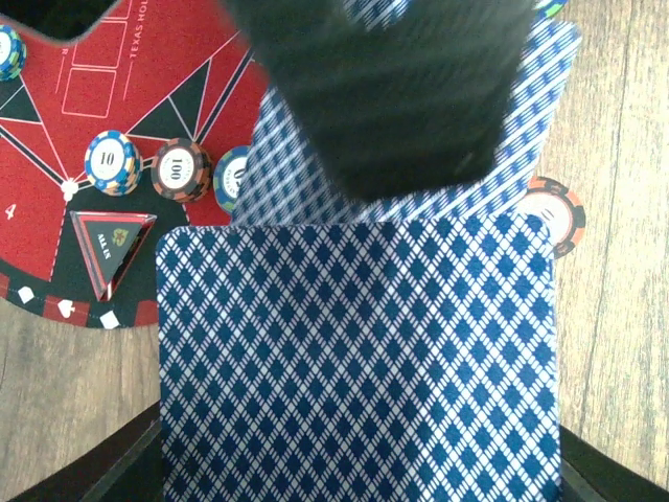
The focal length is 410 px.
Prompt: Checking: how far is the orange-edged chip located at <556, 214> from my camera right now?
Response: 20 centimeters

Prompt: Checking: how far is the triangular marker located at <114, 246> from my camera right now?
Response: 28 centimeters

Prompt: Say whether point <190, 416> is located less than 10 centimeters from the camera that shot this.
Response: yes

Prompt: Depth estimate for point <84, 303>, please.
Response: 29 centimeters

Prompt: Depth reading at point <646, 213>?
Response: 20 centimeters

